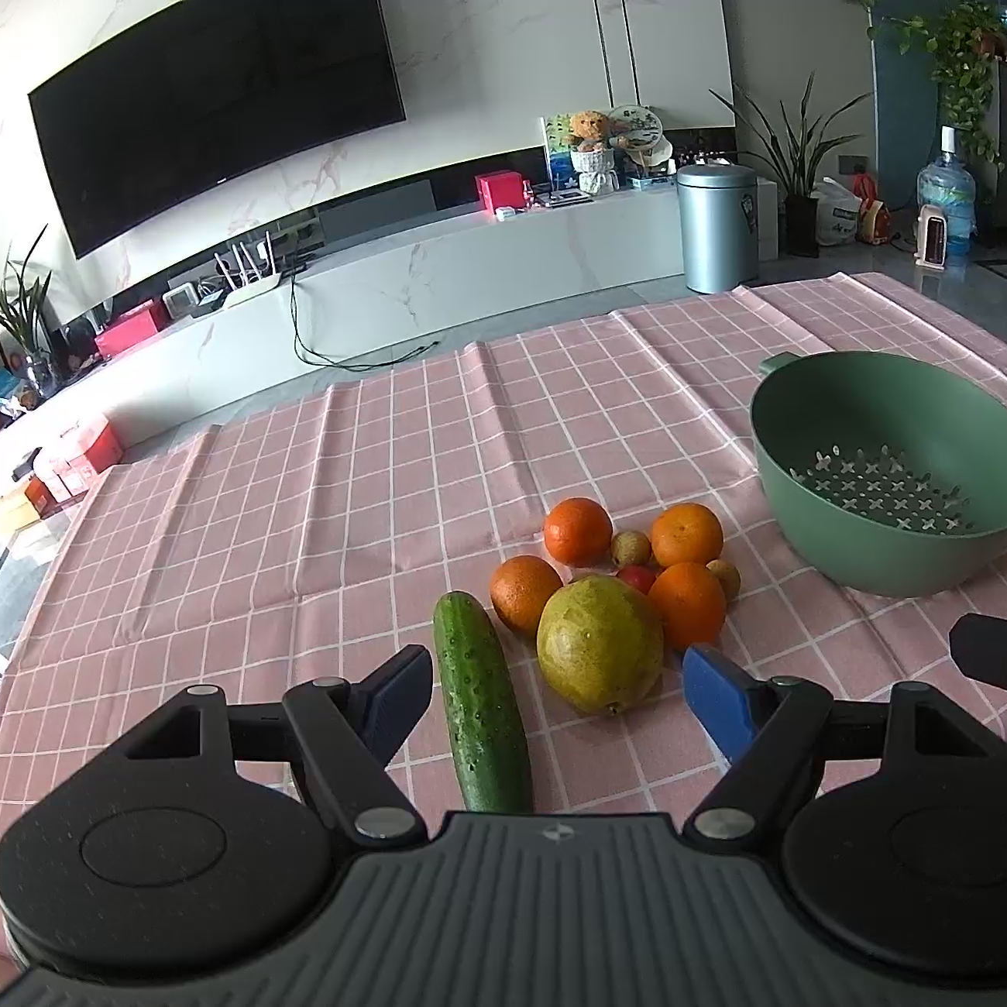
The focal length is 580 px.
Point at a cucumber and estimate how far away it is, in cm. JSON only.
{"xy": [482, 711], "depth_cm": 26.3}
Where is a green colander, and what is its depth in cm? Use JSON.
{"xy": [900, 477], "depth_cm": 38.1}
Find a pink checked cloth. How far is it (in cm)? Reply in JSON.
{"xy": [297, 543], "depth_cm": 43.1}
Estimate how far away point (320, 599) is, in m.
0.379
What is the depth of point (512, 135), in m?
1.611
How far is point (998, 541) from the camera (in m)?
0.236
